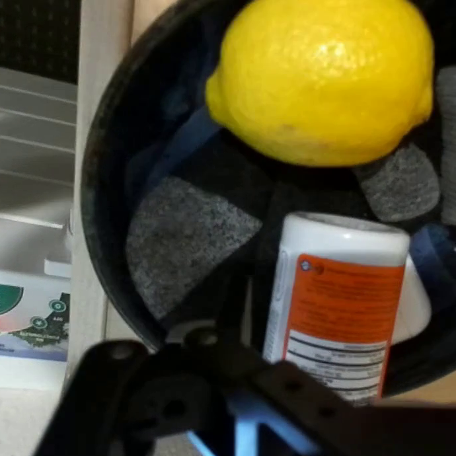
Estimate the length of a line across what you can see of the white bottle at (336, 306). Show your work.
Physical size: about 5.3 cm
Edges: (272, 293), (396, 318)
Size in the image = sqrt((396 - 272)^2 + (318 - 293)^2) = 126 px
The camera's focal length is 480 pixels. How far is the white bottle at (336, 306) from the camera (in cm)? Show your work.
Depth = focal length * physical size / size in the image = 480 * 5.3 / 126 = 20.2 cm
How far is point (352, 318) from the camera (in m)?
0.191
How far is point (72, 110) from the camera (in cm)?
64.9
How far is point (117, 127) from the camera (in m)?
0.165
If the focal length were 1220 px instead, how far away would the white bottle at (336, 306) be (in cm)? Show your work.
Depth = focal length * physical size / size in the image = 1220 * 5.3 / 126 = 51.3 cm
